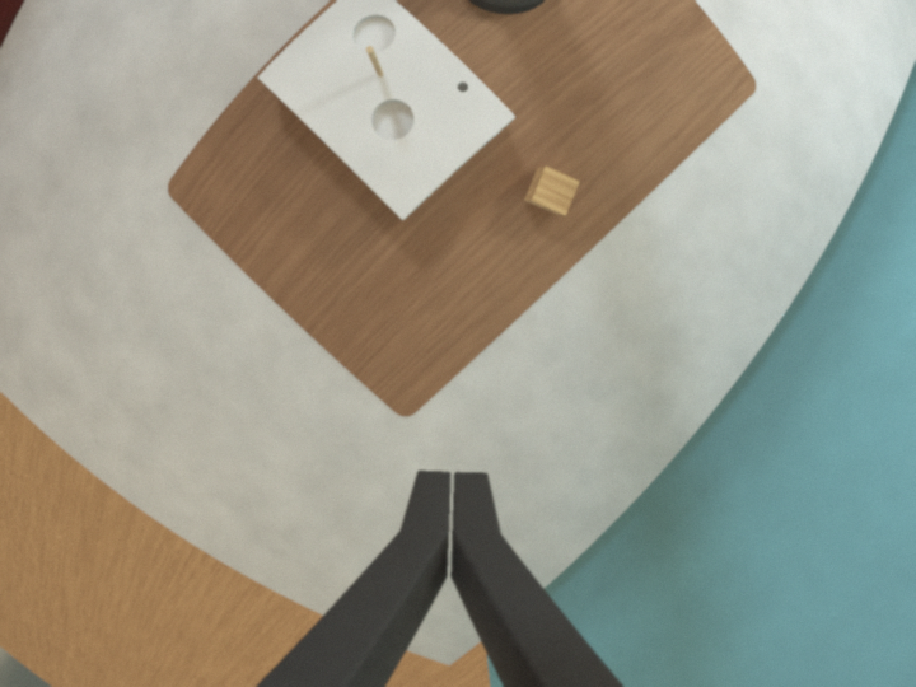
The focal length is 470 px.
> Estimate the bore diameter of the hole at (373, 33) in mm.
Roughly 32 millimeters.
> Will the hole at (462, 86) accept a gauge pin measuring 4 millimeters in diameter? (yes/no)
Yes.
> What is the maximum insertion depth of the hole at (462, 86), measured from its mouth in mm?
Roughly 10 millimeters.
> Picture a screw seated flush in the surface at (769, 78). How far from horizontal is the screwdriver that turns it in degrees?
Roughly 90 deg.
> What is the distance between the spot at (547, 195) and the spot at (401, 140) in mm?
Roughly 117 millimeters.
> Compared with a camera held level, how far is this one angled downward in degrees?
Roughly 72 deg.
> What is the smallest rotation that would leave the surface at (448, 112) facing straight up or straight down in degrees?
Roughly 0 deg.
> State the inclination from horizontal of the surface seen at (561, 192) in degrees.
Roughly 0 deg.
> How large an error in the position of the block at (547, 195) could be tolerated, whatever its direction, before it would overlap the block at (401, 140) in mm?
Roughly 43 millimeters.
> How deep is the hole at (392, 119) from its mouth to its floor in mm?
Roughly 10 millimeters.
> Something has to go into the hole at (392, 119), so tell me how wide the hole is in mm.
Roughly 31 millimeters.
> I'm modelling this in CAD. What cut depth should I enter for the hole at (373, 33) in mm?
Roughly 6 millimeters.
